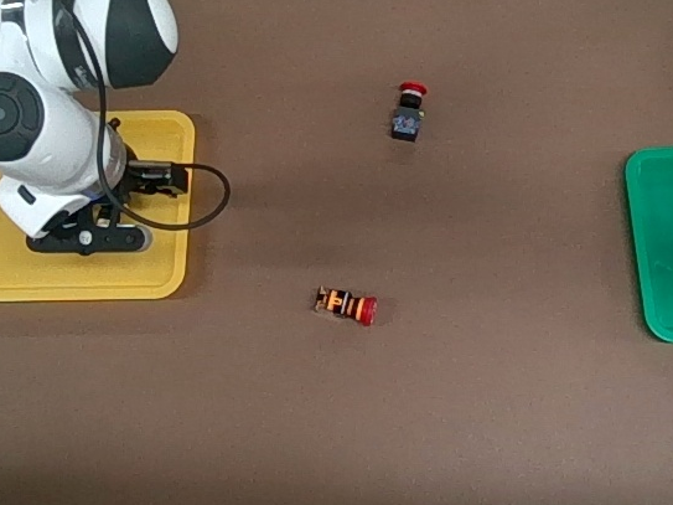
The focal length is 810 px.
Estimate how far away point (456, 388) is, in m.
1.028
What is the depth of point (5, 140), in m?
0.642
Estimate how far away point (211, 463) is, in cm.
99.9
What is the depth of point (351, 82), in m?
1.166
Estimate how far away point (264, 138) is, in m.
1.140
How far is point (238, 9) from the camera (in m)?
1.203
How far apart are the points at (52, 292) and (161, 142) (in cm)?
24.8
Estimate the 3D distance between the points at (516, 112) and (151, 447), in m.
0.658
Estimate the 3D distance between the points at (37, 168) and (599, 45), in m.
0.814
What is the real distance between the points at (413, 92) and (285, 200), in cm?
23.4
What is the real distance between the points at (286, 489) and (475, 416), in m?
0.249
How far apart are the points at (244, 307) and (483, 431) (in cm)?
34.6
